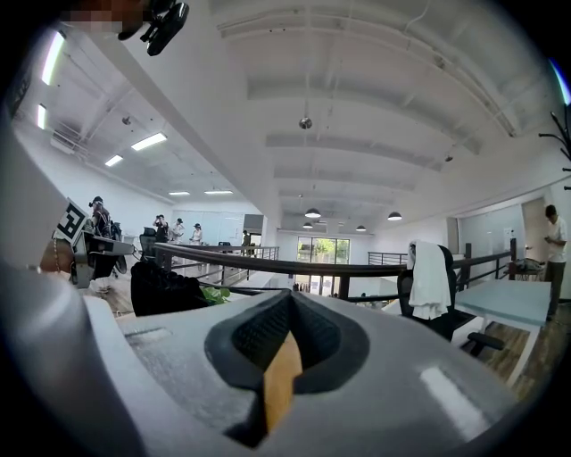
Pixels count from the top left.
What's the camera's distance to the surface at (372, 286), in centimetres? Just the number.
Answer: 558.4
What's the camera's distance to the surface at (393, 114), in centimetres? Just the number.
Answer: 186.4
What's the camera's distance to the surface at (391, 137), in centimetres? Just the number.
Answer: 249.6
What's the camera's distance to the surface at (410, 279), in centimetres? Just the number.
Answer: 53.1
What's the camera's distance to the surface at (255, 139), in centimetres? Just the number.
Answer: 273.9
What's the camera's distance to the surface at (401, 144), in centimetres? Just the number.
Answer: 257.3
